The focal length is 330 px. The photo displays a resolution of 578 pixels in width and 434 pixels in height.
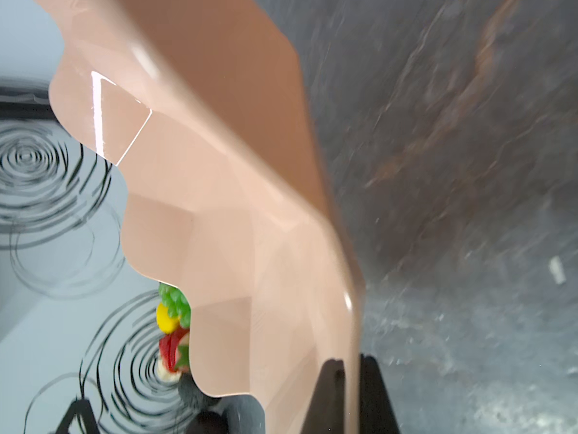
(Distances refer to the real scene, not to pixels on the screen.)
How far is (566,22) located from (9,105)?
0.941 m

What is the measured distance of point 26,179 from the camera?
30.30 inches

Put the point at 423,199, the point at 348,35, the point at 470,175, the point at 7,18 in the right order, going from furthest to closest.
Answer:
1. the point at 7,18
2. the point at 348,35
3. the point at 423,199
4. the point at 470,175

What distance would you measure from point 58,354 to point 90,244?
0.204 metres

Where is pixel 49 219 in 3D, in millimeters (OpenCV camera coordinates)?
(-484, 0, 775)

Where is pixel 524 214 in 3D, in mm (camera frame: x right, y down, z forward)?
(94, -1, 116)

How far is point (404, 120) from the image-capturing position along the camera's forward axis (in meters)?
0.165

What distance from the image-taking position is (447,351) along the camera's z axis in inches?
6.22

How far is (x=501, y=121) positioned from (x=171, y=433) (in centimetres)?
89.5

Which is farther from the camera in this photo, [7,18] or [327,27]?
[7,18]

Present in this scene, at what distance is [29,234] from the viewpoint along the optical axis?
758 millimetres

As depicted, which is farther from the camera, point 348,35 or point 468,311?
point 348,35

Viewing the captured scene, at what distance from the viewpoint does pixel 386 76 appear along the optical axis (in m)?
0.173

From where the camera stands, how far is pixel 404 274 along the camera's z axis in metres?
0.179

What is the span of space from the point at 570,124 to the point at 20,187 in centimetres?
92.0

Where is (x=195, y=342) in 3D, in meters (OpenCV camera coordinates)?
(-0.057, 0.074, 0.230)

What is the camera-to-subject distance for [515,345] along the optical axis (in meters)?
0.126

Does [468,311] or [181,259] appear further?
[181,259]

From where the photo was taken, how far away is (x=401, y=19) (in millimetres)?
158

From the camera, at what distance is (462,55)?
0.428ft

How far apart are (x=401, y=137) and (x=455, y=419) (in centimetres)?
13.8

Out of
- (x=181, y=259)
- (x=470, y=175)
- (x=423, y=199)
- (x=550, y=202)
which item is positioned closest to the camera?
(x=550, y=202)

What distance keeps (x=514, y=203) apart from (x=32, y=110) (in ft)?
3.013
